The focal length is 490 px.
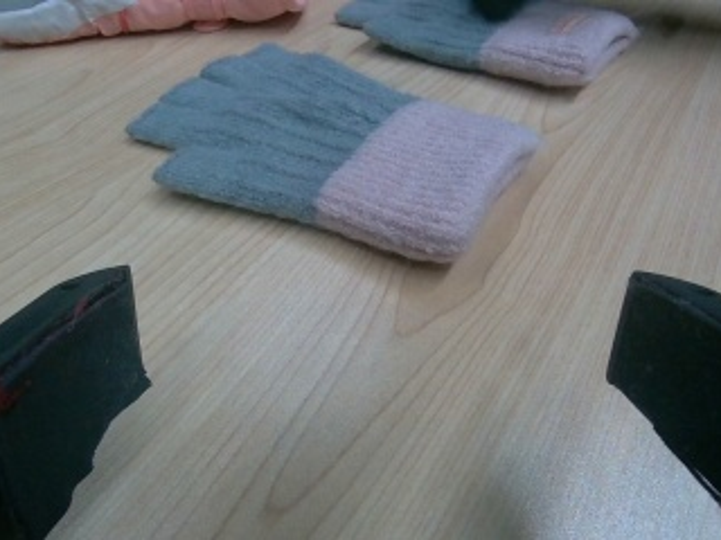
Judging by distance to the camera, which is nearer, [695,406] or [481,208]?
[695,406]

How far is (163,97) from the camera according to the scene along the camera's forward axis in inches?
8.45

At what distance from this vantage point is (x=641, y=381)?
0.280 feet

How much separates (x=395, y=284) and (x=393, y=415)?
0.045 m

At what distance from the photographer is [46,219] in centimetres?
17.4

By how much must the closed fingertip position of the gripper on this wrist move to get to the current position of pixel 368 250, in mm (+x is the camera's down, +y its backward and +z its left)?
(-14, -53, 0)

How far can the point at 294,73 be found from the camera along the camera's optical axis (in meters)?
0.229

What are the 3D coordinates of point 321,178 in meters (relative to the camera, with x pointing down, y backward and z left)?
(-0.032, -0.174, 0.014)

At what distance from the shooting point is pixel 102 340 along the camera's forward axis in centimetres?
7.9

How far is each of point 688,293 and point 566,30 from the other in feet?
0.696

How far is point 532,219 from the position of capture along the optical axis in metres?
0.181

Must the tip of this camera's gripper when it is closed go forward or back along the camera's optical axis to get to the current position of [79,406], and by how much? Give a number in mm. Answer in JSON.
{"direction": "back", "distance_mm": 41}

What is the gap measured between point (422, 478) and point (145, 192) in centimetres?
14.4

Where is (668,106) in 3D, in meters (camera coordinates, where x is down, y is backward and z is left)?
(-0.076, -0.236, -0.143)

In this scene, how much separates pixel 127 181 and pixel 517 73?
0.189 meters

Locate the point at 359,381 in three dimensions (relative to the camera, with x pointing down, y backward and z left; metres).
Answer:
(0.030, -0.133, 0.001)

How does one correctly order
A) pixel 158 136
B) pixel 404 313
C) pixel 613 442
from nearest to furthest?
1. pixel 613 442
2. pixel 404 313
3. pixel 158 136

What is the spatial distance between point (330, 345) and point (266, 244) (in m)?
0.047

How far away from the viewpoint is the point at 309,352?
0.139 meters

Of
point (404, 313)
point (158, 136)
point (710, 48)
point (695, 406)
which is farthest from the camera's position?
point (710, 48)

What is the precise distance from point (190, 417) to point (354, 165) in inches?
4.00

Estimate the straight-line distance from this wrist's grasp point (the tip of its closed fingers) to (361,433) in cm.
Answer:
3.5

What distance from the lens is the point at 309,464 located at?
0.117 m

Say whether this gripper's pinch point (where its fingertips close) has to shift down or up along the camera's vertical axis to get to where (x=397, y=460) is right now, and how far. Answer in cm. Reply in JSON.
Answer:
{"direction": "down", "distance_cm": 3.9}

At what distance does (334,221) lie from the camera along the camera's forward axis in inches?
6.56

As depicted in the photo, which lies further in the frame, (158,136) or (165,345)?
(158,136)
